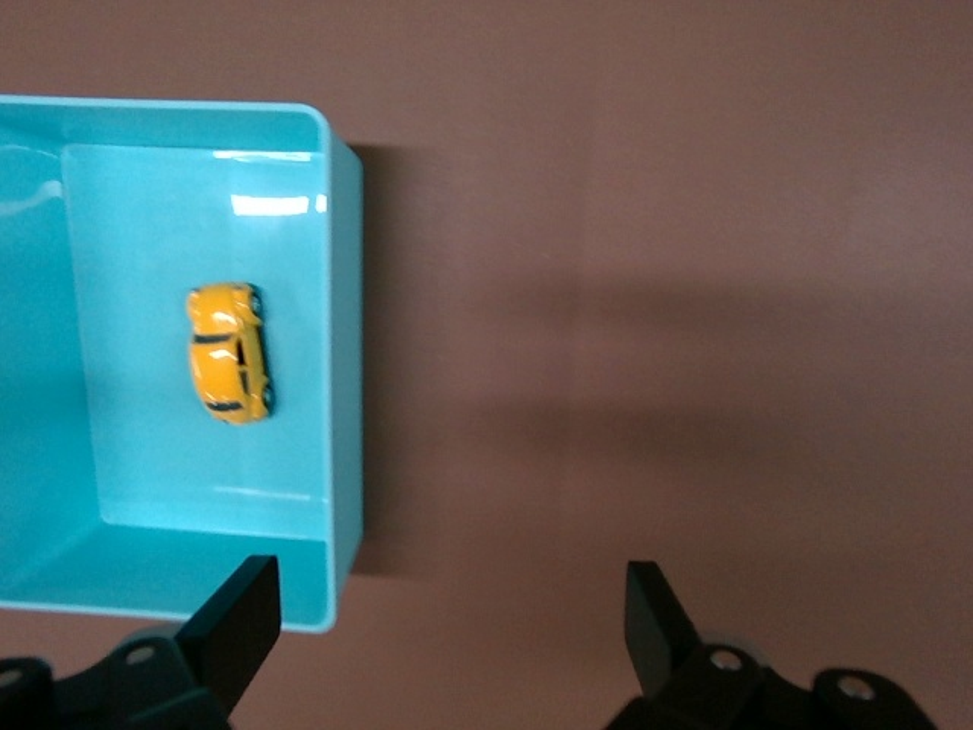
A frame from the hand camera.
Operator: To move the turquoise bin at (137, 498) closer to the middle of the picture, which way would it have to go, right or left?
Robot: right
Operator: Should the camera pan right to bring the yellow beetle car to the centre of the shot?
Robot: no
